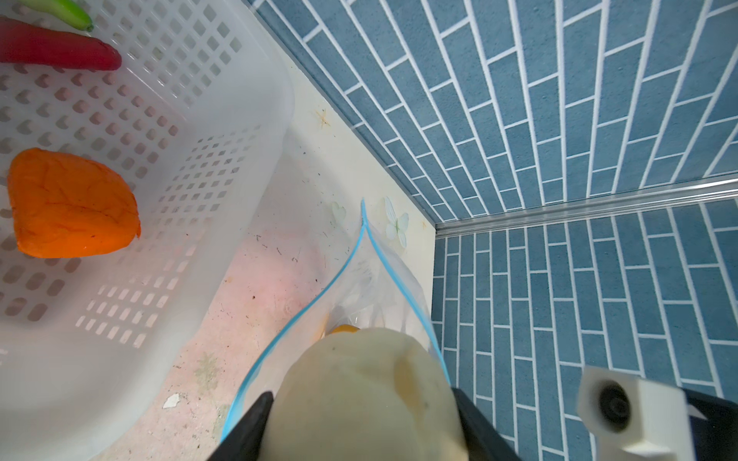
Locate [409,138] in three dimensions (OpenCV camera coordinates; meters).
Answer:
(0.098, -0.205, 0.500)

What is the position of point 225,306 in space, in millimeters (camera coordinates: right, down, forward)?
(-134, 52, 261)

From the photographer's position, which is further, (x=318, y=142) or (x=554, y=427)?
(x=554, y=427)

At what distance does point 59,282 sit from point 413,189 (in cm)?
61.5

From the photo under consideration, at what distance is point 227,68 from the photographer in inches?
8.15

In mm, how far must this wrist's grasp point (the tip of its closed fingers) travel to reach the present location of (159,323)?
114

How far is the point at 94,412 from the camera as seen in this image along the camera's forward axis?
117 mm

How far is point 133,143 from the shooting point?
8.39 inches

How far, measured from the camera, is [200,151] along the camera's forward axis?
222 millimetres

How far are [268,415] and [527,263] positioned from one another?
71.3 centimetres

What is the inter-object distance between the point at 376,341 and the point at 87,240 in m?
0.17

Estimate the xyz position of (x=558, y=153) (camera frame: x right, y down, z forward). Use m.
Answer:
(0.370, -0.170, 0.479)

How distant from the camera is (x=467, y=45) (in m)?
0.34

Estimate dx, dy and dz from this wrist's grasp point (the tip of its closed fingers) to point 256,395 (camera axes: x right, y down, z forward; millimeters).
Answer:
(-102, 85, 168)

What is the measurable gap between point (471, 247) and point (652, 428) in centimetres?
66.1

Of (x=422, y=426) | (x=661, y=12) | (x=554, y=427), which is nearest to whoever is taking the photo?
(x=422, y=426)

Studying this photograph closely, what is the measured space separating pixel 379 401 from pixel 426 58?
0.42 meters

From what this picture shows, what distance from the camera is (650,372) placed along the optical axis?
1.517 ft

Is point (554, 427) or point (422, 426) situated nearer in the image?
point (422, 426)

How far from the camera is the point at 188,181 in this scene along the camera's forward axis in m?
0.20

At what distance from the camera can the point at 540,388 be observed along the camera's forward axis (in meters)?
0.55

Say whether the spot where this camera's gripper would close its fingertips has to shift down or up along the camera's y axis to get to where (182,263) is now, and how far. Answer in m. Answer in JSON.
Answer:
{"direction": "up", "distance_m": 0.044}

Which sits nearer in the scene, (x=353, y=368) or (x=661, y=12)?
(x=353, y=368)

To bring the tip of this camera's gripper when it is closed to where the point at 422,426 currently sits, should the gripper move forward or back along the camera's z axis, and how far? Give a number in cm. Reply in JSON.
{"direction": "back", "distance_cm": 2.4}

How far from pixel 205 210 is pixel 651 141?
0.66 meters

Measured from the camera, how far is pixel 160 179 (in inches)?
8.77

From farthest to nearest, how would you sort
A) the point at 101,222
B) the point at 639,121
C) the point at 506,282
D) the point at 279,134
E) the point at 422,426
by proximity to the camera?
the point at 506,282 > the point at 639,121 > the point at 279,134 > the point at 101,222 > the point at 422,426
